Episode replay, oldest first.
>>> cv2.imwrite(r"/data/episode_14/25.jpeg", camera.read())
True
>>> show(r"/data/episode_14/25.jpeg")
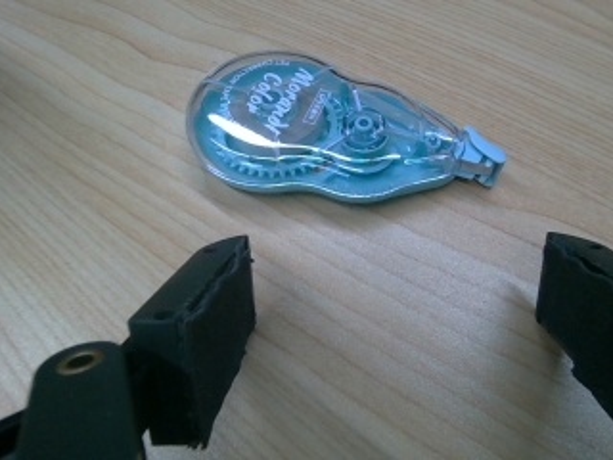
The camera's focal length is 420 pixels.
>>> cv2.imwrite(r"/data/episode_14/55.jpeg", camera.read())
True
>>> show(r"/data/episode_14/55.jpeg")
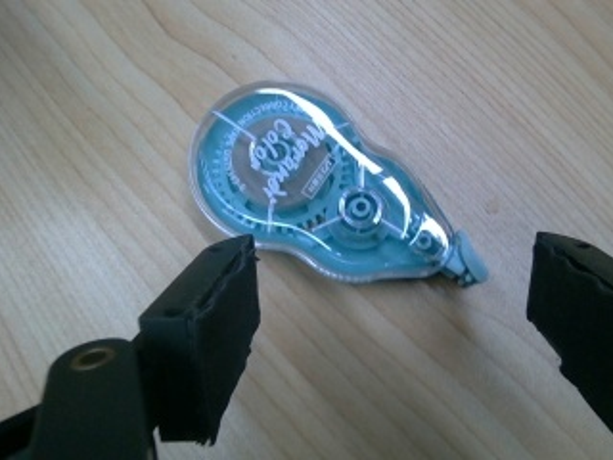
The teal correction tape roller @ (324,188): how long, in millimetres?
About 75 mm.
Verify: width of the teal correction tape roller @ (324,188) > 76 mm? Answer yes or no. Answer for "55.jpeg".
No.
